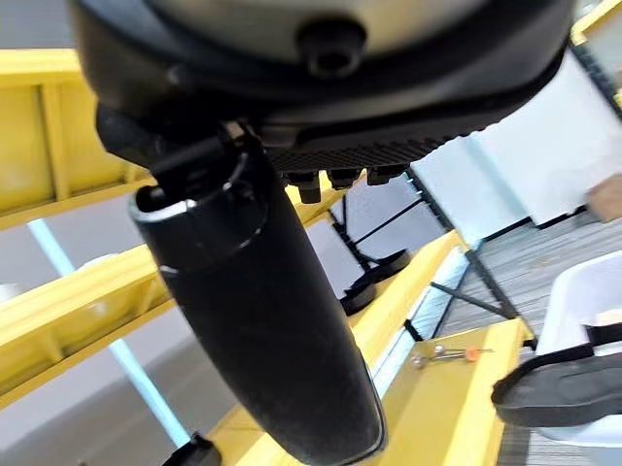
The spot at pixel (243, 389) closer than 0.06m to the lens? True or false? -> false
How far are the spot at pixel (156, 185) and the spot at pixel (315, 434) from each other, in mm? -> I get 75mm.
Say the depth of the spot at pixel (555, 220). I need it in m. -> I'd say 1.827m.
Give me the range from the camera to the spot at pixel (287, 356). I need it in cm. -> Approximately 7.0cm.
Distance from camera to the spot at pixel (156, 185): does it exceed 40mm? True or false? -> true
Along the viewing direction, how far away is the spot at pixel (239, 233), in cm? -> Maybe 5.9cm.
